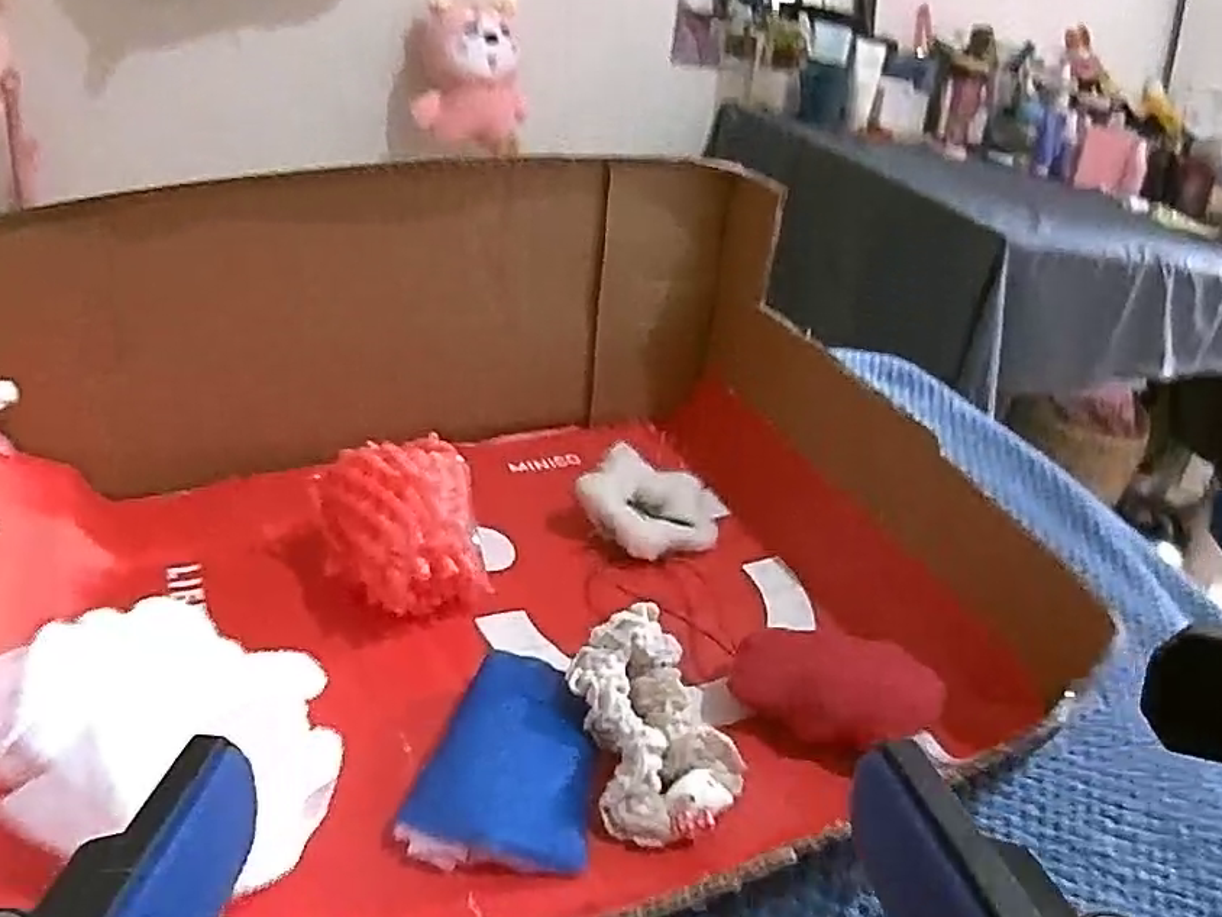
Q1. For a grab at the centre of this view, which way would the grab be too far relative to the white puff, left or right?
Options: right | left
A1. right

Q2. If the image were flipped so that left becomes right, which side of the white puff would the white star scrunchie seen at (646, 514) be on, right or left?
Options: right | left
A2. left

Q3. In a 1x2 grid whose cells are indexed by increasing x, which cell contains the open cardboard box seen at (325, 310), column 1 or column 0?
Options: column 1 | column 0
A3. column 0

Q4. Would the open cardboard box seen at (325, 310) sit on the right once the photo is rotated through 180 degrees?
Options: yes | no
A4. yes

